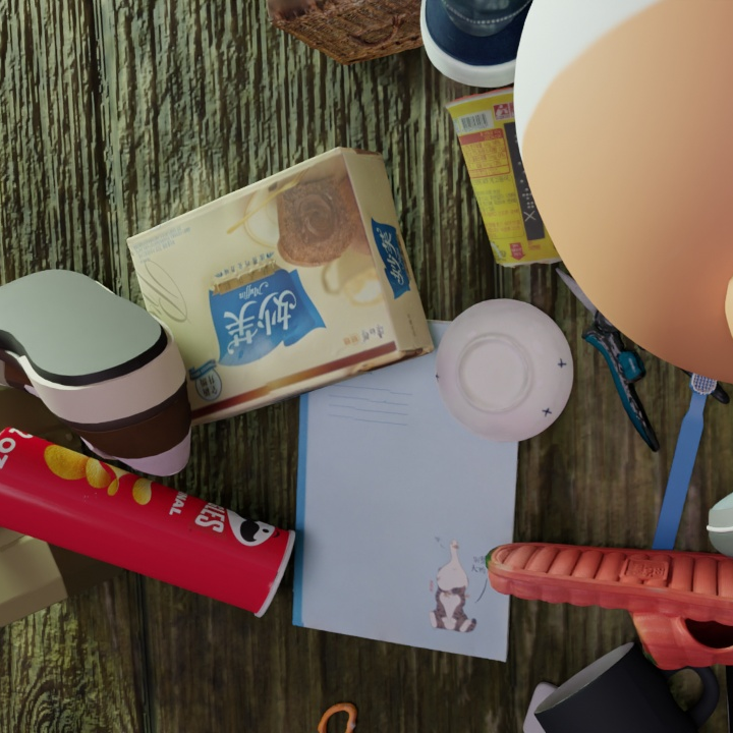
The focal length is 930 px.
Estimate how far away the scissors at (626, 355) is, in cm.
64.5
